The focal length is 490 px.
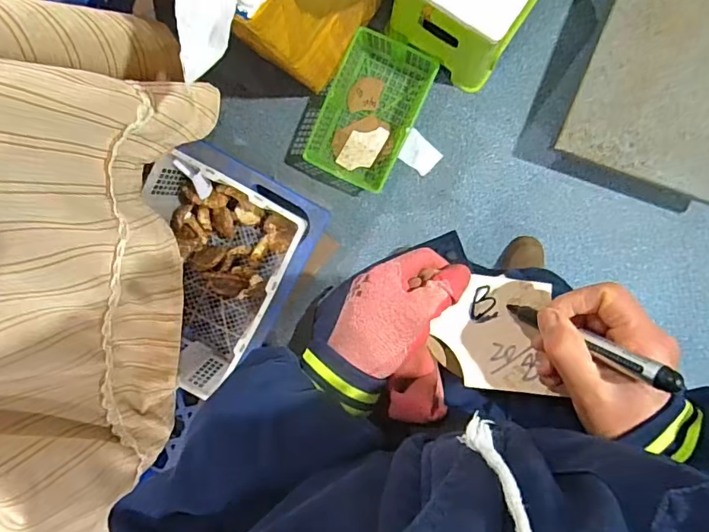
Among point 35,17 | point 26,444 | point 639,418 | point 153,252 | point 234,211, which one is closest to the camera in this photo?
point 639,418

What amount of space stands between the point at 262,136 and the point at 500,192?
63.3 centimetres

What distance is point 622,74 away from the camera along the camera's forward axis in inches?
41.23

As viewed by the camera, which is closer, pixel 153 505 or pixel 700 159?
pixel 153 505

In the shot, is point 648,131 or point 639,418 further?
point 648,131

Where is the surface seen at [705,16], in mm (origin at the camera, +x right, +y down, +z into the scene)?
(727, -517, 1013)

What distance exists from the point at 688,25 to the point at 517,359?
1037 mm

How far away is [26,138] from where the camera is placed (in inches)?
26.70

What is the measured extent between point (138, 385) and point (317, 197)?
0.617 metres

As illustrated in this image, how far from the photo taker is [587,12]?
3.773ft

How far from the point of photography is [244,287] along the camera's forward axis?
1165 mm

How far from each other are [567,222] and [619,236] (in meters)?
0.131

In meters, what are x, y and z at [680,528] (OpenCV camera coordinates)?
(0.108, 0.087, 0.162)

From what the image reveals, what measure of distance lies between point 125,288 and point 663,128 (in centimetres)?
118.7

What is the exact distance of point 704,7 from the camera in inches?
39.81

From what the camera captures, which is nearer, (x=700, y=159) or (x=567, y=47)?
(x=700, y=159)

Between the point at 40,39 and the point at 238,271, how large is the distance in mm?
600

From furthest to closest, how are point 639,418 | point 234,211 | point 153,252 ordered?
point 234,211 → point 153,252 → point 639,418

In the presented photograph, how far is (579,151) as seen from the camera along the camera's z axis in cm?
108.7

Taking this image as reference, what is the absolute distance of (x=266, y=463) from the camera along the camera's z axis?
0.959ft

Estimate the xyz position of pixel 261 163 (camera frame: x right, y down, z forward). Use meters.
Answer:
(-0.245, -0.271, 1.284)

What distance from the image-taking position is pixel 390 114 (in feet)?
4.055

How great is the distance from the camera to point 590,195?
121.2 cm
